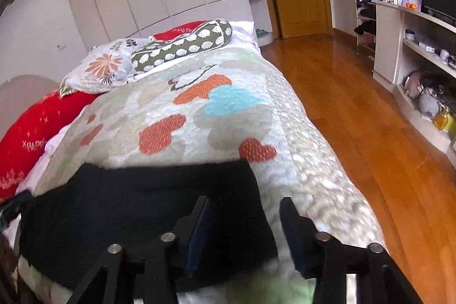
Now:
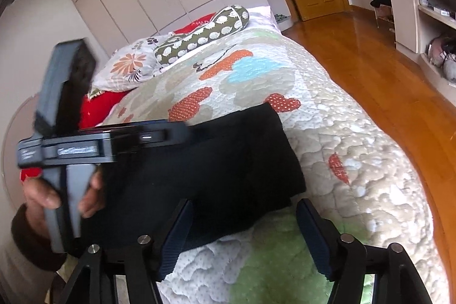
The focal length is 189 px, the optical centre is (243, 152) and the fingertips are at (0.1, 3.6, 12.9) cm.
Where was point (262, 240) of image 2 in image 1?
[236, 297]
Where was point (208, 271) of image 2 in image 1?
out of view
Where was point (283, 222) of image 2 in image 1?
[255, 282]
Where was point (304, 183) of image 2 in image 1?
[275, 248]
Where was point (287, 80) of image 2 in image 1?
[264, 121]
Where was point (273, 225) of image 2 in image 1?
[246, 285]
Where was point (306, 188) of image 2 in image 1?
[277, 252]
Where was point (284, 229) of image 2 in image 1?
[256, 289]
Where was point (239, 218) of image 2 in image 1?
[214, 270]
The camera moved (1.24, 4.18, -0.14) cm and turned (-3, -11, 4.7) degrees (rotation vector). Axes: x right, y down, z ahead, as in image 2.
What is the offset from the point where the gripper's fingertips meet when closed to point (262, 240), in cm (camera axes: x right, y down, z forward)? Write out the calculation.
In image 1: (236, 297)
Lens distortion: too large to triangulate
Estimated depth ≈ 11.2 cm
Right of the camera ≈ 1.2 cm
Down from the camera ≈ 5.7 cm
From the fingertips = (right, down, depth) - fingertips = (1.2, 5.7, 11.2) - (0.1, 3.6, 12.9) = (1.1, 2.1, -1.7) cm
Between the fingers? maybe
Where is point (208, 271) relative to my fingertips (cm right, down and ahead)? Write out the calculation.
In image 1: out of view, so can't triangulate
Estimated depth ≈ 11.4 cm
Right of the camera ≈ -2.5 cm
Down from the camera ≈ 8.5 cm
From the fingertips = (right, down, depth) - fingertips = (-2.5, 8.5, 11.4) - (0.1, 3.6, 12.9) = (-2.6, 4.9, -1.5) cm
Between the fingers? no
